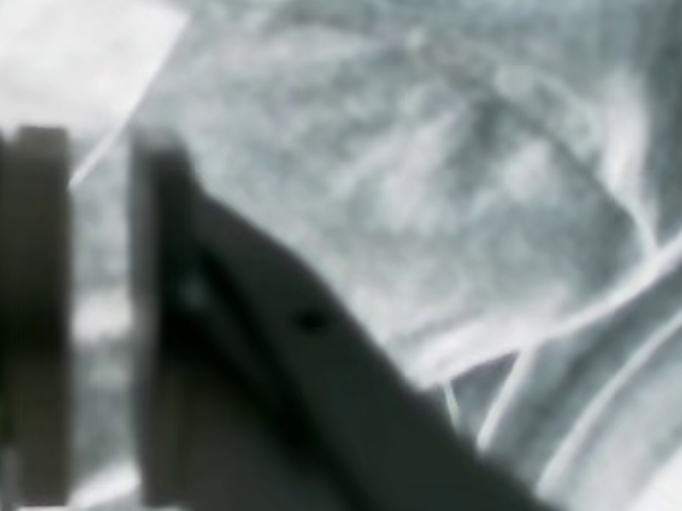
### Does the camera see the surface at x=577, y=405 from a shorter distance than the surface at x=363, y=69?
no

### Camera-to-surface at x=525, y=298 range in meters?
0.166

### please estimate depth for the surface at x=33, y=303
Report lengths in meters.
0.084

